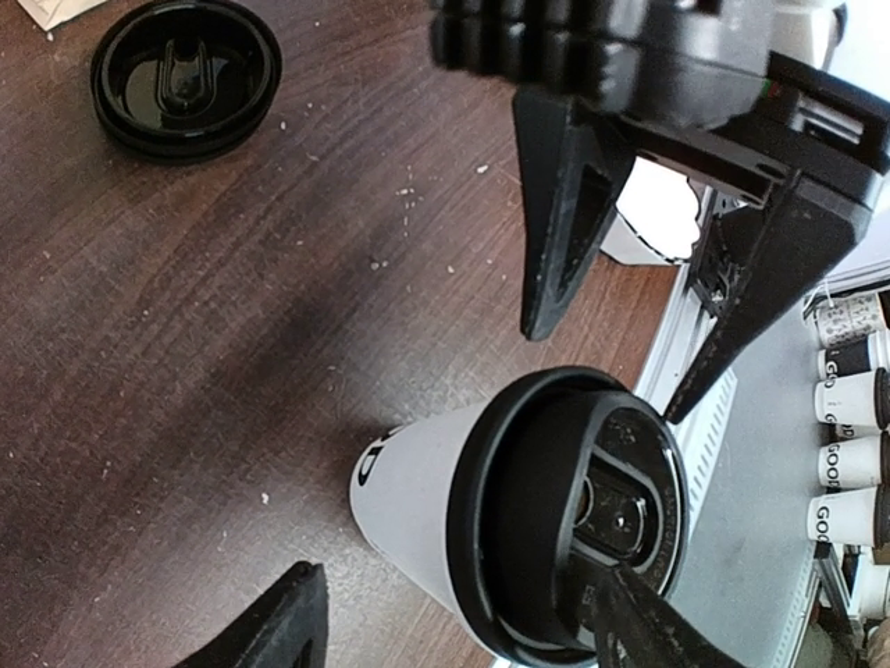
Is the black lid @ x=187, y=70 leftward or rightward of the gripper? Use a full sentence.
To line up with the black lid @ x=187, y=70, the gripper must shift left.

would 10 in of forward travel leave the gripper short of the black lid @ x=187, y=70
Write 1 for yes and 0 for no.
0

